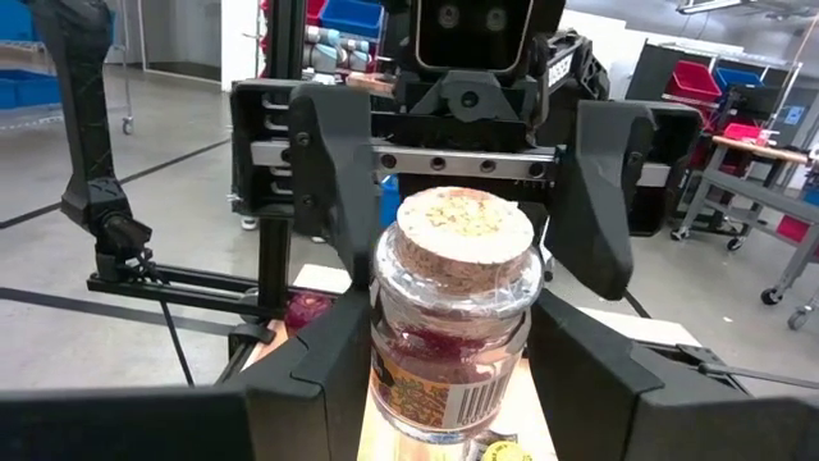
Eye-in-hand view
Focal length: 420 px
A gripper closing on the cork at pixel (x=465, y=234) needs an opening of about 3.0 cm.
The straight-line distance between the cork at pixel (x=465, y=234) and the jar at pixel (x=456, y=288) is 1.2 cm.
